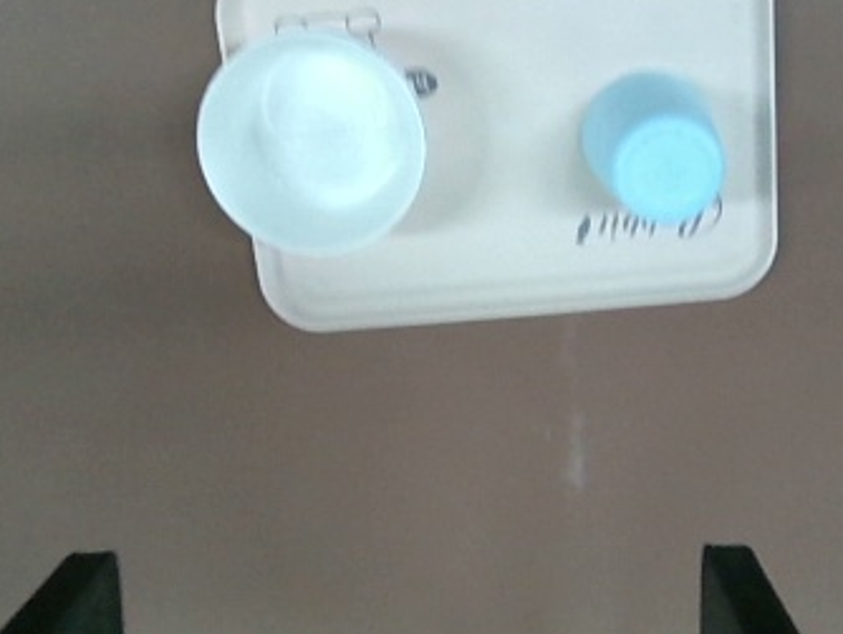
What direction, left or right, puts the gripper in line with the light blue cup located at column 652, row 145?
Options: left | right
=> right
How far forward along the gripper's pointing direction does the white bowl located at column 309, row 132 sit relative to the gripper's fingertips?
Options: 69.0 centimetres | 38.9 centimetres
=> 38.9 centimetres
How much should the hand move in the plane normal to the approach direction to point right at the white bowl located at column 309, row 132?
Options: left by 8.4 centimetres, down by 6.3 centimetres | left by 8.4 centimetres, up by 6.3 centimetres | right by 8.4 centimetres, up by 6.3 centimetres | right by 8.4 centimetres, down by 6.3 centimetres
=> left by 8.4 centimetres, up by 6.3 centimetres
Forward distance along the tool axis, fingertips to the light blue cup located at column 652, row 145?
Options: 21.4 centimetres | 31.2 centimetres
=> 31.2 centimetres
